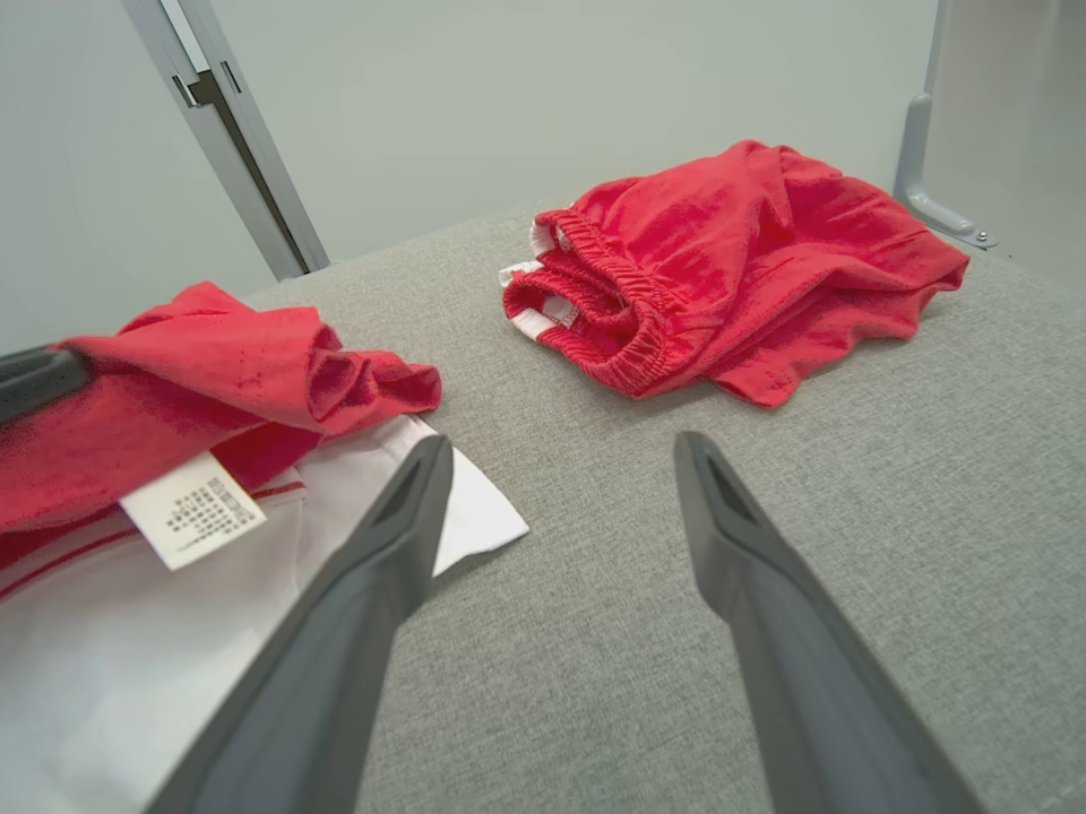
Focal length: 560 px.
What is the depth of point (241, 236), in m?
0.738
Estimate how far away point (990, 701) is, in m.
0.142
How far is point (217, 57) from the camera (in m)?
0.625
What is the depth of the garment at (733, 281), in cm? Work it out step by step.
True span ≈ 17.5 cm
Edge pixels: (537, 341), (922, 225)
Span in the image = √((922 - 537)² + (341 - 225)²) = 402 px
Depth = focal length × true span / span in the image = 560 × 17.5 / 402 = 24.4 cm
